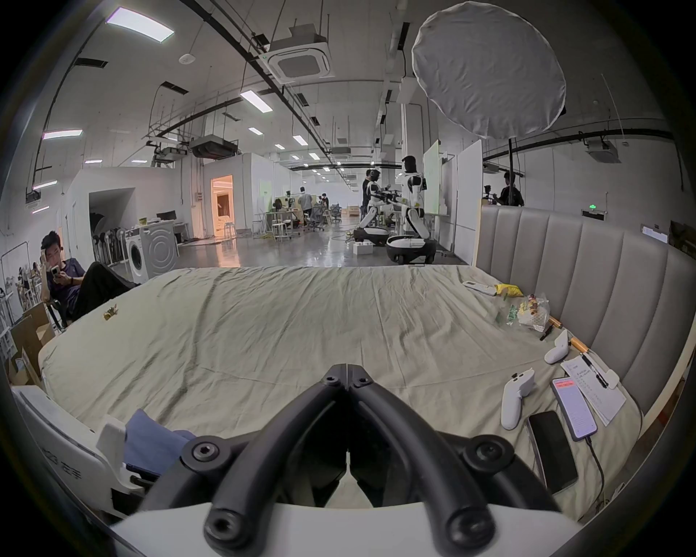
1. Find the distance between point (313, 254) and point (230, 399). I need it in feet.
I get 11.6 ft.
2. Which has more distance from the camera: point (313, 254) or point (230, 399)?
Point (313, 254), I'd say.
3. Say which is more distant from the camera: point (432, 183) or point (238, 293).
Point (432, 183) is further.
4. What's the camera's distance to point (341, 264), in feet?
It's roughly 10.0 ft from the lens.
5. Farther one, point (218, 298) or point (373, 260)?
Point (373, 260) is the more distant one.
